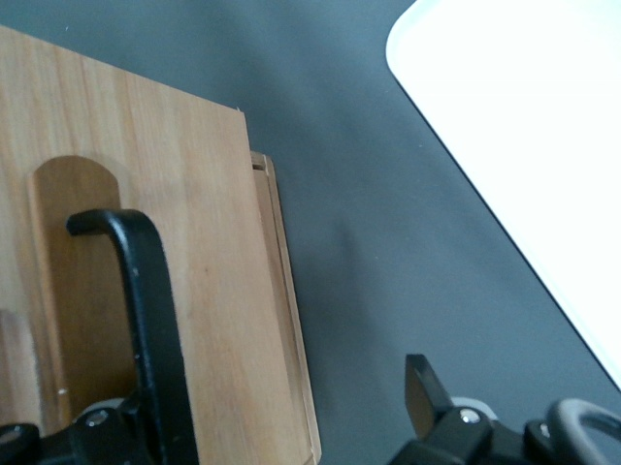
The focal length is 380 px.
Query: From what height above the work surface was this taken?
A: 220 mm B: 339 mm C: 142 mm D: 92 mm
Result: B: 339 mm
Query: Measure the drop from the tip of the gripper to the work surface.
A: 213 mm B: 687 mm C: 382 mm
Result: A: 213 mm
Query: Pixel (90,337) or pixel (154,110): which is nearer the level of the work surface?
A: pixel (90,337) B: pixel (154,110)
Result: B: pixel (154,110)
